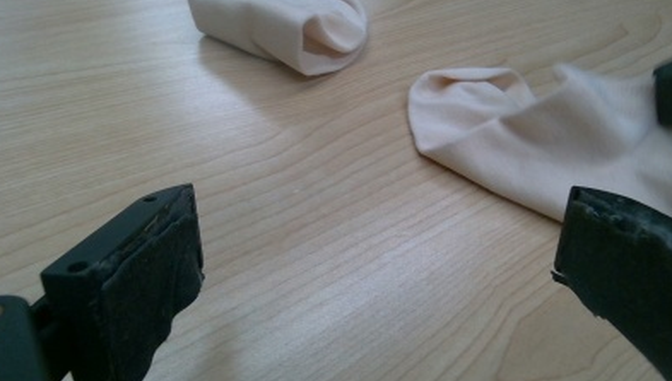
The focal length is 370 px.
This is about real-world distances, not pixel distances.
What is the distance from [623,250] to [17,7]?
305 millimetres

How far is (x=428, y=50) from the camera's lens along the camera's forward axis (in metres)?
0.233

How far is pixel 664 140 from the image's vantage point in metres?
0.148

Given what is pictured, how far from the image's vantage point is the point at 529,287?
0.135m

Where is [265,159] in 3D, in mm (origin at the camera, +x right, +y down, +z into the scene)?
(-30, -13, 162)

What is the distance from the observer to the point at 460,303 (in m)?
0.129

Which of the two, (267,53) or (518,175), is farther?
(267,53)

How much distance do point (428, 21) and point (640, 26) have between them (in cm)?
18.0

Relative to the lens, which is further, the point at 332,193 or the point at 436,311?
the point at 332,193

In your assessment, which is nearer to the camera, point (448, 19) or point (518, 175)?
point (518, 175)

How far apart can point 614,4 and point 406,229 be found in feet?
1.047

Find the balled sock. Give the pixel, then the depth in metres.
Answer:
(286, 21), 0.175 metres

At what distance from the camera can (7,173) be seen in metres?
0.145

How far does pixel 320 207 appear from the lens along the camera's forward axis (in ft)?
0.489

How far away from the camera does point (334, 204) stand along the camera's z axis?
0.150 meters

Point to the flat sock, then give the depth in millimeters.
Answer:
(525, 142), 163 millimeters

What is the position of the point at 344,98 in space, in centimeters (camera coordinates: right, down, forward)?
(0.4, -4.8, 19.4)

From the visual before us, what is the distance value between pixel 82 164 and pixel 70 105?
4.1 centimetres

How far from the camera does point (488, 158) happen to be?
164 millimetres
